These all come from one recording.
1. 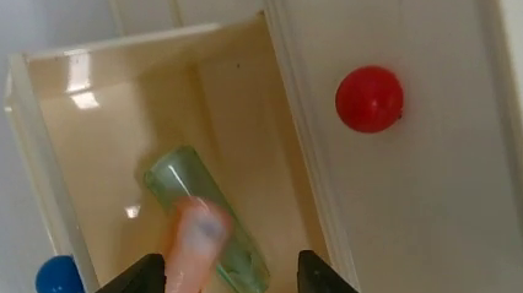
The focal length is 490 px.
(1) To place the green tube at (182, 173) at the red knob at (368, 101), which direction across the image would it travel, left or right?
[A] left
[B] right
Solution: [B] right
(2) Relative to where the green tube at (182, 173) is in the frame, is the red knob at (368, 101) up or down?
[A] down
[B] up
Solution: [B] up
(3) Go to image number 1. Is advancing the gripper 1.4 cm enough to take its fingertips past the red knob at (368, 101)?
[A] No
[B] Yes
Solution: [A] No
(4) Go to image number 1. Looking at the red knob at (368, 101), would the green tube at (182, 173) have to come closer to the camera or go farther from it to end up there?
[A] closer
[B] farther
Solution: [A] closer
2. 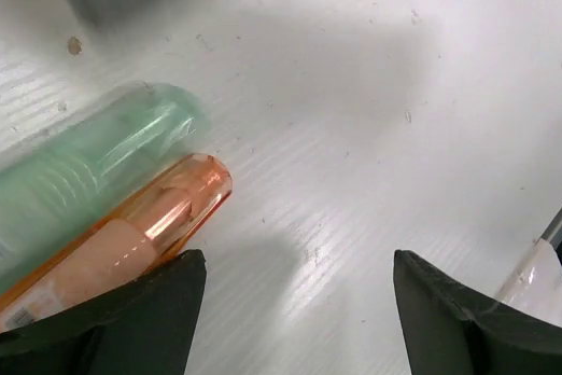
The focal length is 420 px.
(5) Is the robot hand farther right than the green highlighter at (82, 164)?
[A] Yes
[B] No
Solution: [A] Yes
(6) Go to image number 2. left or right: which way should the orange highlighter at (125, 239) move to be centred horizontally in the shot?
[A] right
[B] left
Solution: [A] right
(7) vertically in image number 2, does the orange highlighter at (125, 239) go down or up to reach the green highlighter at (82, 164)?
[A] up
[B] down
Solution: [A] up
